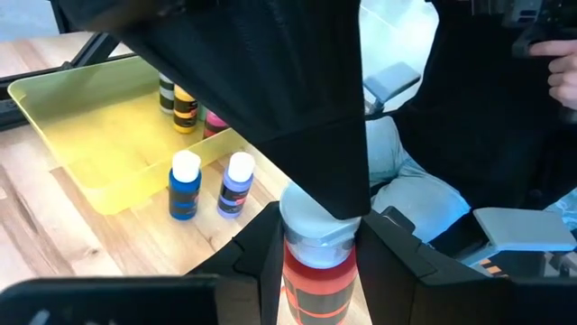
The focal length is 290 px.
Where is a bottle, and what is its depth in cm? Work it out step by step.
Position in the image: (185, 177)
Opposite edges: (169, 185), (199, 185)
Size in the image = 199 − 169 = 30 px
True size ≈ 3.2 cm
Distance = focal length × true size ÷ size in the image = 290 × 3.2 ÷ 30 = 30.9 cm
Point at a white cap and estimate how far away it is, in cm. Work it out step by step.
Position in the image: (185, 159)
Opposite edges: (186, 150), (186, 182)
Size in the image = 182 − 150 = 32 px
True size ≈ 3.4 cm
Distance = focal length × true size ÷ size in the image = 290 × 3.4 ÷ 32 = 30.8 cm
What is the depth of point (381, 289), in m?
0.077
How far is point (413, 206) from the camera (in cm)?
82.0
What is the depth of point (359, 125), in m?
0.066
